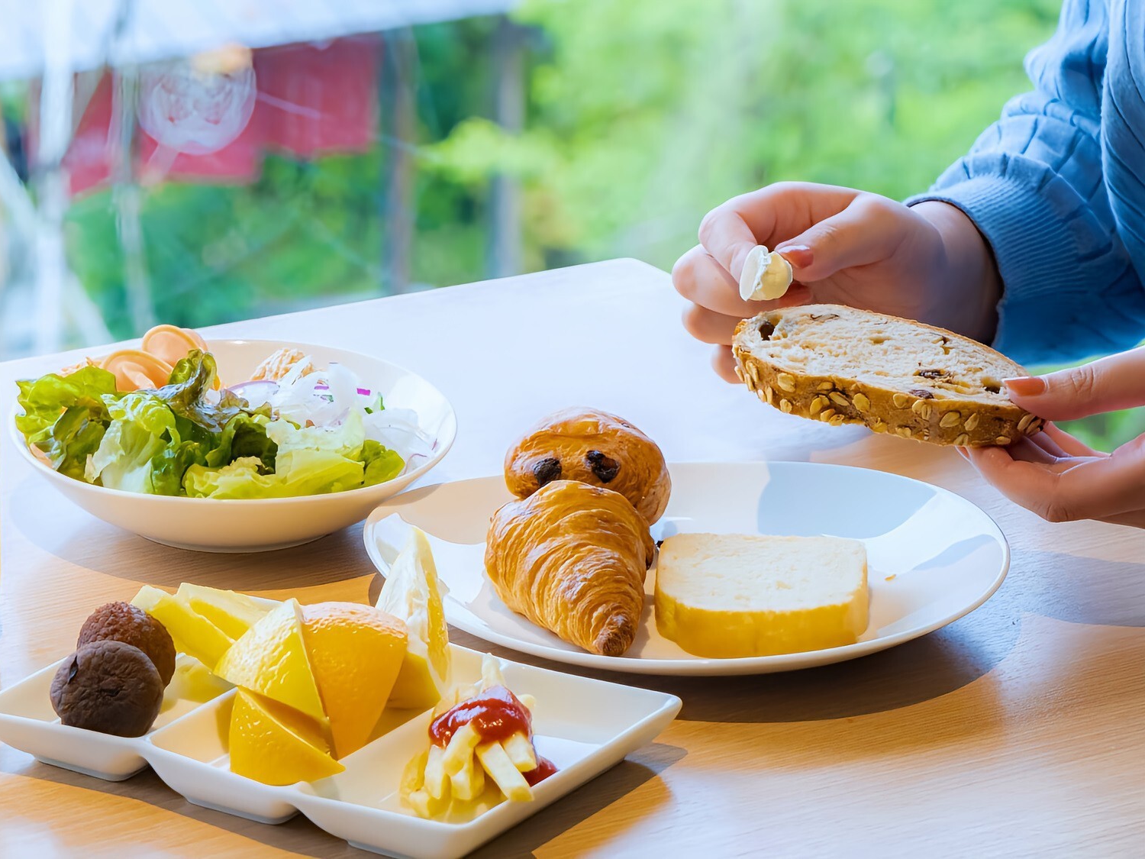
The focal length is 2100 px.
is the white salad bowl more distant from the lens than point (78, 695)
Answer yes or no.
Answer:
Yes.
How far is point (904, 727) from me, looking through this camera, in m? No need to be exact. Just the number.
Answer:
0.70
What's the camera's distance to the multigrain bread slice at (881, 375), in m? No need to be exact. Just the number.
Answer:
0.89
how far away is point (533, 467) from the camera in this shot
In m, please. No need to be exact. Just the number.
Answer:
0.80
How far does the multigrain bread slice at (881, 375) sit from the white salad bowl at (262, 511), in m? No need to be exact. Just the number.
Answer:
0.28
distance from camera to the white ceramic dish at (736, 498), in m? No need to be exact. Just the number.
Answer:
0.86
